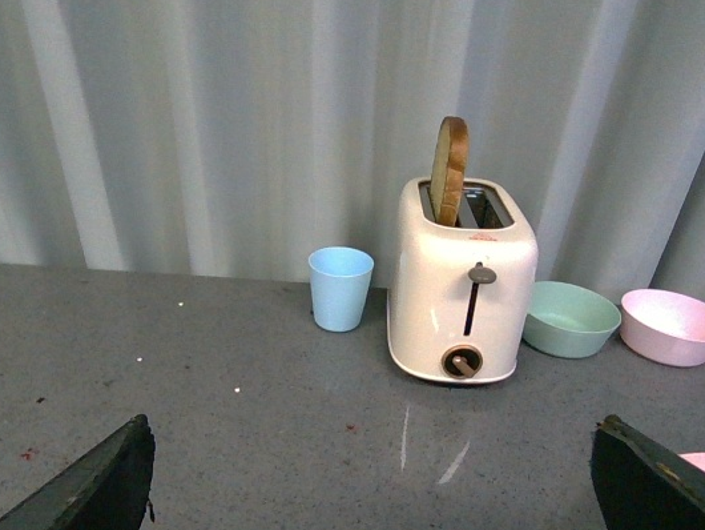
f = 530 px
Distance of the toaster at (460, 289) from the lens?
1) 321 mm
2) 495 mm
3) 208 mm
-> 2)
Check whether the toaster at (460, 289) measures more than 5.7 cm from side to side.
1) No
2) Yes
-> 2)
